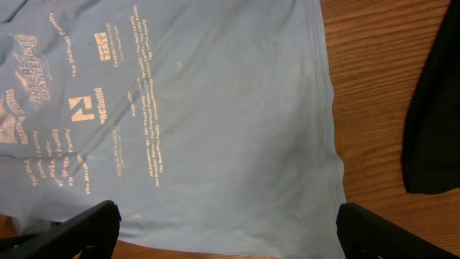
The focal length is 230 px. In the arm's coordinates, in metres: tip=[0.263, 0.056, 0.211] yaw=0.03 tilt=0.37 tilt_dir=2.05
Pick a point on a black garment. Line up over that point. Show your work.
Black garment: pixel (430, 159)
Spot straight below the gripper: (256, 139)
Offset right in the image ≈ 0.201 m
Offset up in the image ≈ -0.016 m
Image right, in the arm's axes = (cos(yaw), sin(yaw)) = (cos(0.03), sin(0.03)) = (1.000, 0.030)
Image up, in the arm's axes = (-sin(yaw), cos(yaw)) = (-0.030, 1.000)
Move = offset right * image right + offset up * image up = 0.201 * (1.000, 0.030) + (-0.016) * (-0.030, 1.000) = (0.201, -0.010) m
Goal = tip + move = (0.263, 0.056) + (0.201, -0.010) = (0.464, 0.046) m
Length of the move = sqrt(0.201^2 + (-0.010)^2) = 0.201 m
Lined up to begin with (within 0.02 m)? 0.201 >= 0.02, so no
